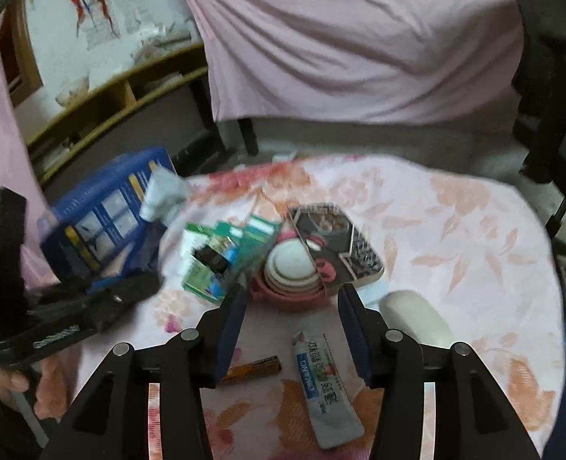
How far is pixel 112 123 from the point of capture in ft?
2.038

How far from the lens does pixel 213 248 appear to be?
0.167 m

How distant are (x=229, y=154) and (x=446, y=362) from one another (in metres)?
1.536

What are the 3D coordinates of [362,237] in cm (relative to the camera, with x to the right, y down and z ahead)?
(5.8, 0.6, 17.0)

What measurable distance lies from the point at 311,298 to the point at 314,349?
0.101 ft

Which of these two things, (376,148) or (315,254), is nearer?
(315,254)

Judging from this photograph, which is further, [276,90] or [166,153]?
[276,90]

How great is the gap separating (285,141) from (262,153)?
0.182 m

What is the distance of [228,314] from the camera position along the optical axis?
0.299 feet

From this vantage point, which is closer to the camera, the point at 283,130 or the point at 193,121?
the point at 283,130

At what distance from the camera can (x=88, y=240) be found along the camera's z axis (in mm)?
188

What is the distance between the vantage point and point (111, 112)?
725mm

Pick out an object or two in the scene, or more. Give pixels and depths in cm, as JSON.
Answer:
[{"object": "grey sachet", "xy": [326, 389], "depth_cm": 10.5}, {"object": "pink floral-print cloth", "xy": [466, 217], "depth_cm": 15.5}, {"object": "battery", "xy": [253, 369], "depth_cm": 11.8}]

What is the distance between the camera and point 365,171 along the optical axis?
221 mm

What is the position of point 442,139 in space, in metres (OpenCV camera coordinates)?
(0.650, -0.367, 0.771)

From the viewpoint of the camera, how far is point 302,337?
132 millimetres

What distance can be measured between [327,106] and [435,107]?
42.7 centimetres

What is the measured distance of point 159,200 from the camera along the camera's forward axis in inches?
5.97
